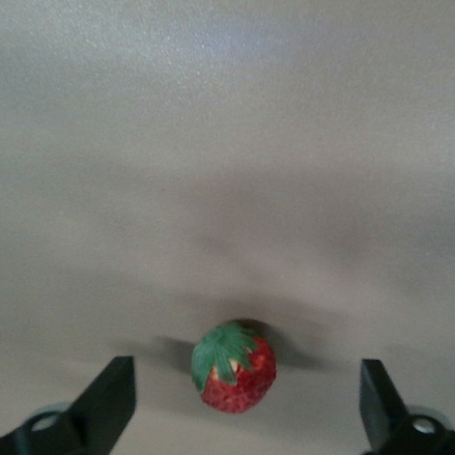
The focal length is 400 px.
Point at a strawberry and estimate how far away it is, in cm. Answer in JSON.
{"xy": [232, 358], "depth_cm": 14.6}
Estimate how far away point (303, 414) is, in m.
0.175
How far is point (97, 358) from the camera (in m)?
0.171
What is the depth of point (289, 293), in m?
0.161
